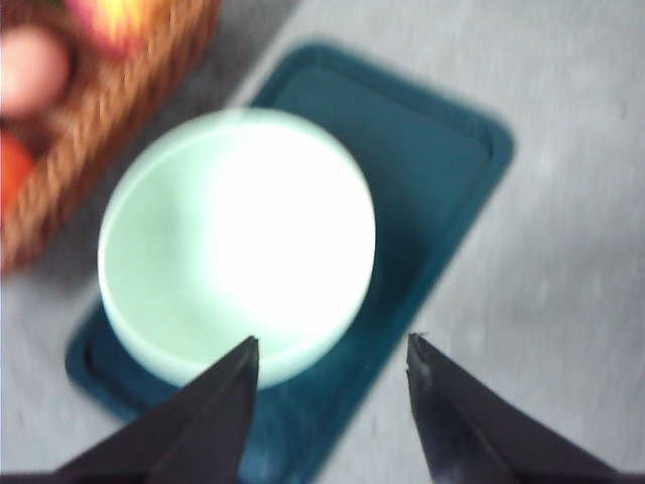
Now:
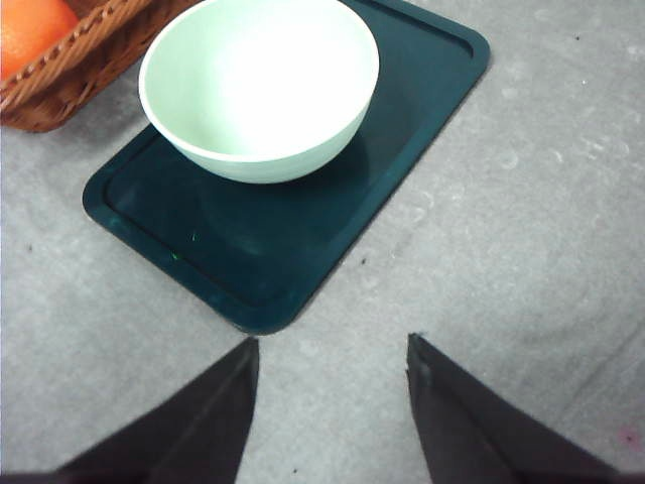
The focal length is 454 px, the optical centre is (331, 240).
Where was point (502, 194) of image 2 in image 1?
[529, 340]
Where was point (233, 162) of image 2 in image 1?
hidden
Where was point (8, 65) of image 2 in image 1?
out of view
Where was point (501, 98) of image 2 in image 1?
[527, 203]
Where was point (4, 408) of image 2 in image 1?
out of view
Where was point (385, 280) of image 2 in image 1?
[398, 457]
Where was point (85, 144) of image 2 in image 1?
[62, 286]
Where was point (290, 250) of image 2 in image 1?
[292, 422]
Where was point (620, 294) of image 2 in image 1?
out of view
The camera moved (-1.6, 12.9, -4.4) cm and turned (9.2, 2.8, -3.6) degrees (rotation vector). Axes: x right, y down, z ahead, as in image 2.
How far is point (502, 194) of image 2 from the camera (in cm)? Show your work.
In image 1: (529, 340)
Lens distortion: small
Corrected for the turn = (529, 340) rotated by (-9.2, -2.8, 3.6) degrees = (503, 429)
Disparity in y = 429 - 194 = 235 px
Pixels from centre = 429 - 240 = 189 px
Depth = (focal length * move down - pixels from centre * move ahead) / disparity = (454 * 12.9 - 189 * (-4.4)) / 235 = (5856.6 - (-831.6)) / 235 = 6688.2 / 235 = 28.5 cm
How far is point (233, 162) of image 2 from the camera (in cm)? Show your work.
In image 1: hidden, so can't triangulate
Estimated depth: about 22.9 cm
